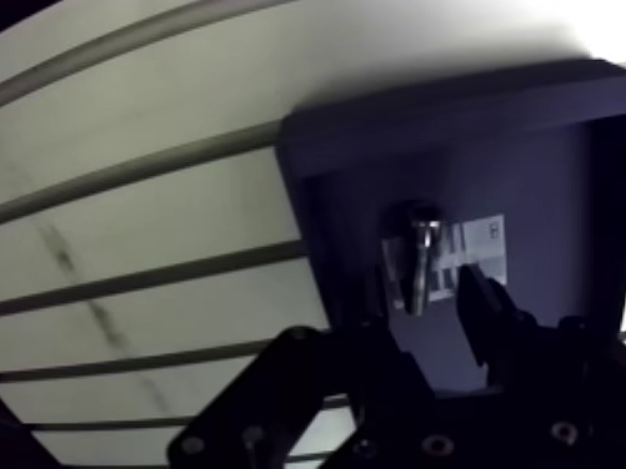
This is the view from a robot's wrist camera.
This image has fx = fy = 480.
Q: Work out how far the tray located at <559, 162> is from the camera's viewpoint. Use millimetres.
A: 168 mm.
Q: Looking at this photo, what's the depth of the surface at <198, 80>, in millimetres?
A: 162 mm.
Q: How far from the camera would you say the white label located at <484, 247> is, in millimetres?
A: 187 mm.
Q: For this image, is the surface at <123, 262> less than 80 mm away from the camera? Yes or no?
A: No.
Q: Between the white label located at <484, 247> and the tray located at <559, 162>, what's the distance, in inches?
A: 1.8 in.
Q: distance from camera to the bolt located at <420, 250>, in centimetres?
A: 17.7 cm.
